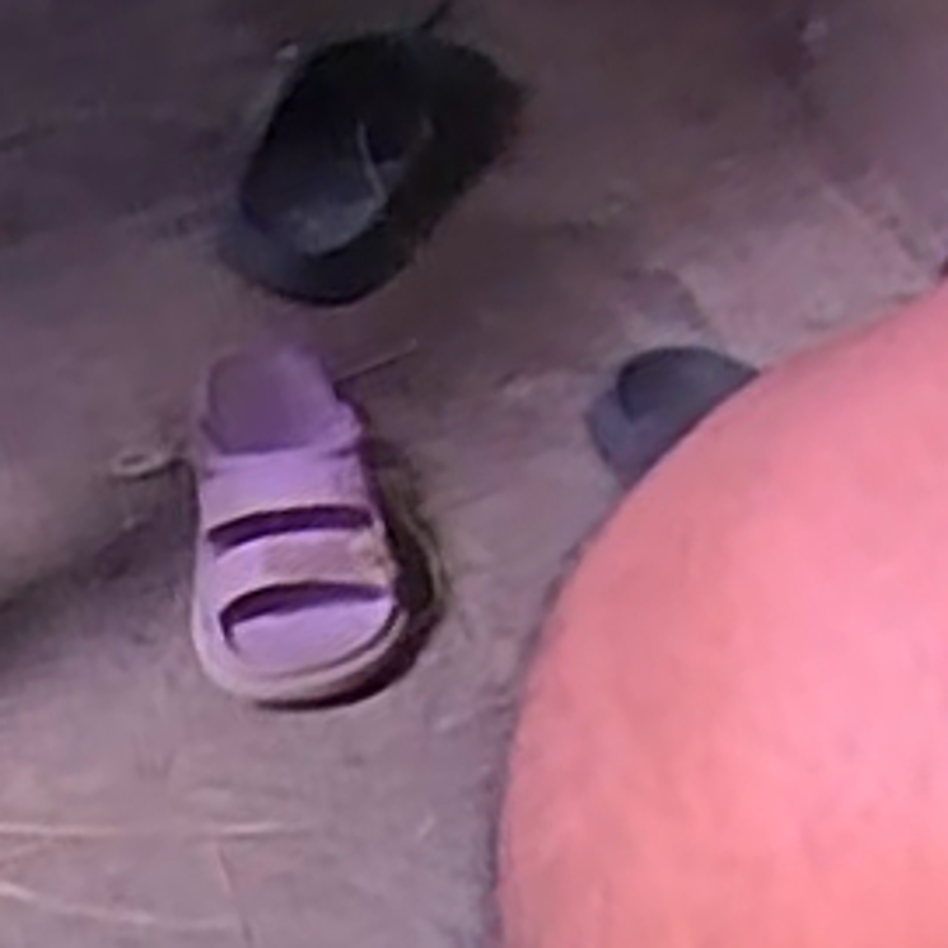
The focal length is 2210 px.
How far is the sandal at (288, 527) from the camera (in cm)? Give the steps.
Edges: (292, 345), (290, 709)
Actual size ≈ 15.4 cm
Apparent size = √((292 - 290)² + (709 - 345)²) = 364 px
Distance from the camera = focal length × actual size / apparent size = 2210 × 15.4 / 364 = 93.5 cm
